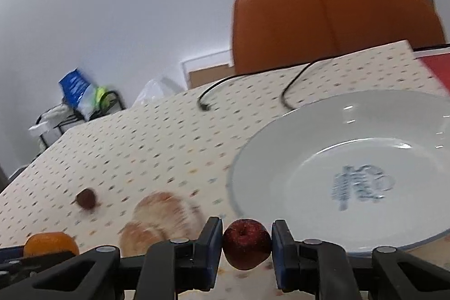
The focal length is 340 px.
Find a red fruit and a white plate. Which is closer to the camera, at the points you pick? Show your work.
Red fruit: at (247, 244), depth ≈ 12.1 cm
White plate: at (445, 136), depth ≈ 24.8 cm
Comparison: 12.1 < 24.8
Answer: red fruit
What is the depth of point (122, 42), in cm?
179.9
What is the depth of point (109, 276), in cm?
7.8
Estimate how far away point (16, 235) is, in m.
0.34
